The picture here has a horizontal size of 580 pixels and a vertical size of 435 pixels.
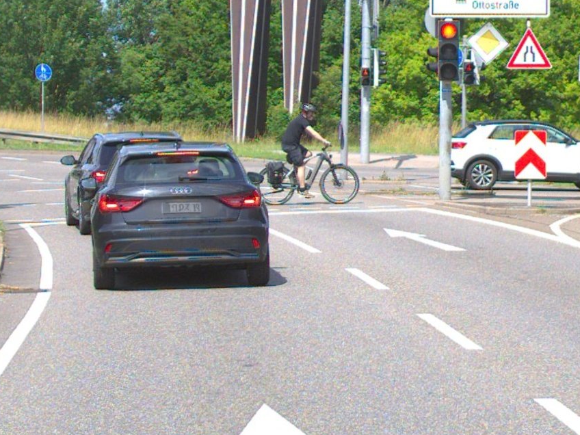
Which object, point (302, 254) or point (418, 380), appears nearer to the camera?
point (418, 380)

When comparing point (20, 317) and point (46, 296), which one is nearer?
point (20, 317)

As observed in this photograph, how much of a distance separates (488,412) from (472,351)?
3.39 metres

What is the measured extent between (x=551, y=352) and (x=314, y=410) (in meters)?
3.48

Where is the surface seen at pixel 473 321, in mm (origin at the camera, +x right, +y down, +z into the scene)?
(1430, 805, 18270)

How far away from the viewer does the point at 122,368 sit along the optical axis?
1508 cm

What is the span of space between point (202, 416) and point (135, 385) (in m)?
1.66

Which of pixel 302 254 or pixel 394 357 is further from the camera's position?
pixel 302 254

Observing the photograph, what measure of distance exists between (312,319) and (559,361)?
12.1 feet

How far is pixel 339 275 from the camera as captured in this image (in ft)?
77.8

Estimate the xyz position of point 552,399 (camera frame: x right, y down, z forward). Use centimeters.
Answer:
(150, 103, 1339)

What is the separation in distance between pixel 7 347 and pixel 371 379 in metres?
3.38

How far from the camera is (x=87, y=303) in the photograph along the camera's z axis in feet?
68.0

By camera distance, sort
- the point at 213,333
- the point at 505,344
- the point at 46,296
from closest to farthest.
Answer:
the point at 505,344 < the point at 213,333 < the point at 46,296

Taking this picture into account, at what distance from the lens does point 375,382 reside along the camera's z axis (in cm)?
1424

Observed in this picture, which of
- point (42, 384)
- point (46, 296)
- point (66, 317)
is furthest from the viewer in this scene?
point (46, 296)

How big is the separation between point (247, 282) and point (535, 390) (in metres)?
9.54

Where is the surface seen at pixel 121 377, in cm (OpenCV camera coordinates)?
(-105, 99, 1462)

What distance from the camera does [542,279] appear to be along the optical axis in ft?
75.9

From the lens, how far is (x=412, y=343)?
1670 cm

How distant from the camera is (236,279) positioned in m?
23.5

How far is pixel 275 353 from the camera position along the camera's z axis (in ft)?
52.8

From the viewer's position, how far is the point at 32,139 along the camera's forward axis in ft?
242
